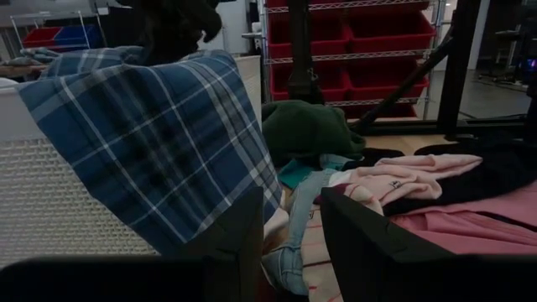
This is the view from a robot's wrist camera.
1. Which side of centre, right or left, is the only one the part of the black garment at pixel (506, 172) is present in?
right
2. Between saying the pink garment at pixel (401, 177) is on the photo's right and saying it is on the photo's left, which is the mistake, the first or the second?
the second
